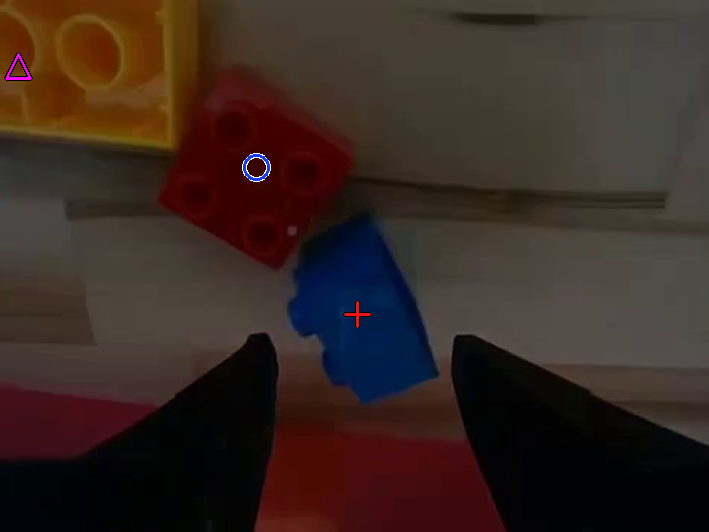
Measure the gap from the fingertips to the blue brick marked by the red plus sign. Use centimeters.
1.4

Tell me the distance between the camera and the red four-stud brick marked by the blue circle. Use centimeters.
9.7

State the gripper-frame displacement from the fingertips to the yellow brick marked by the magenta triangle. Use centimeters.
left: 6.8; up: 6.1; forward: 0.1

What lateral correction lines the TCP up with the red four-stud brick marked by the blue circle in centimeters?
left: 2.4

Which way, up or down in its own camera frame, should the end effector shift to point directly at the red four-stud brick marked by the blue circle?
up

